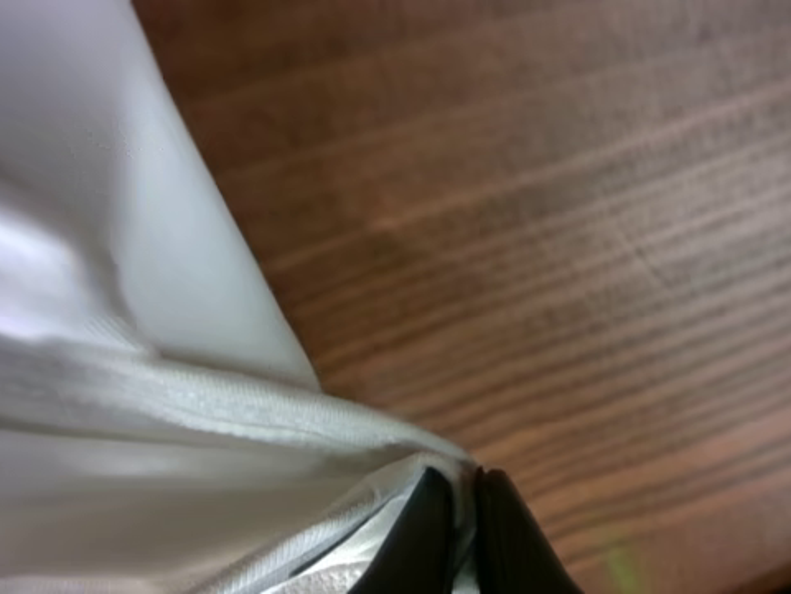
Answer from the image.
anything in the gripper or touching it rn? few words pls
A fold of white fabric
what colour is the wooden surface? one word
Brown
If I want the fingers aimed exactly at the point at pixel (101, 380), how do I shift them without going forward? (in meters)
left by 0.076 metres and up by 0.010 metres
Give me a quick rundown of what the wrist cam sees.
A close-up, slightly blurry view of a wood-grain surface with pale, folded fabric along the left and bottom. Dark gripper tips poke in at the bottom edge, right by a fold of the fabric. There's also a faint green patch near the bottom right.
